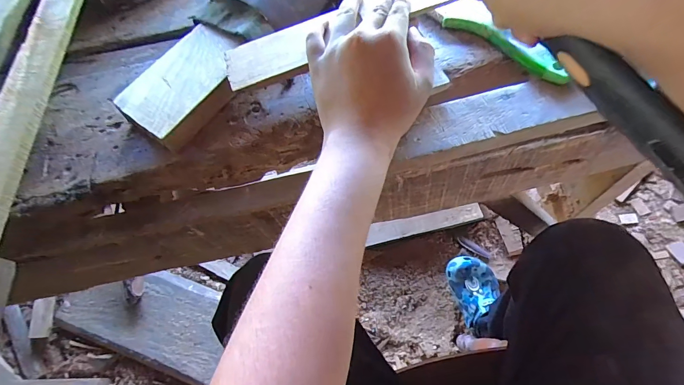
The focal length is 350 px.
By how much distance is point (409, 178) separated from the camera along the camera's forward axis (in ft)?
1.118

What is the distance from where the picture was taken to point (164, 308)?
3.068 feet

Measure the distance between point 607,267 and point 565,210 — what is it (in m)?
0.363

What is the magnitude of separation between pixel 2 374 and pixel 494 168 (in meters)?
1.145

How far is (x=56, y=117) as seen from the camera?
1.210 ft

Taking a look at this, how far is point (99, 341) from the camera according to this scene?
37.42 inches

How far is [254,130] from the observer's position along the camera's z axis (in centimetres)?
34.1

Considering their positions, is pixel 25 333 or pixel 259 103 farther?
pixel 25 333

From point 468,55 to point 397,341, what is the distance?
0.761 meters

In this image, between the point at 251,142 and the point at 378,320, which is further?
the point at 378,320

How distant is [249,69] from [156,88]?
0.096 metres

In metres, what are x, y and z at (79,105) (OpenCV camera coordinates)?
(-0.278, -0.092, 0.372)

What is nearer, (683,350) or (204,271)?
(683,350)

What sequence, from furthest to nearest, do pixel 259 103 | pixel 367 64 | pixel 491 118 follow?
pixel 259 103
pixel 491 118
pixel 367 64

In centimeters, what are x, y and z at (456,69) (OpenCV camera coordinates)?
(11.7, -12.6, 35.7)

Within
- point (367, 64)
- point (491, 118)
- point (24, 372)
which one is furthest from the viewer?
point (24, 372)

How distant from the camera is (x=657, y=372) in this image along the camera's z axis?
35.3cm

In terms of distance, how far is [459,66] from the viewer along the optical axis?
0.357 m

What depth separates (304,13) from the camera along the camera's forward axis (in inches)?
15.05

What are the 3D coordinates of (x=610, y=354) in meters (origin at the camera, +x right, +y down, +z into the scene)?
(0.288, 0.173, 0.376)

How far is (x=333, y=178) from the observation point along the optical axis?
0.254 m

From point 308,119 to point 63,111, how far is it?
263 millimetres

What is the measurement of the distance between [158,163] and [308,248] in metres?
0.200
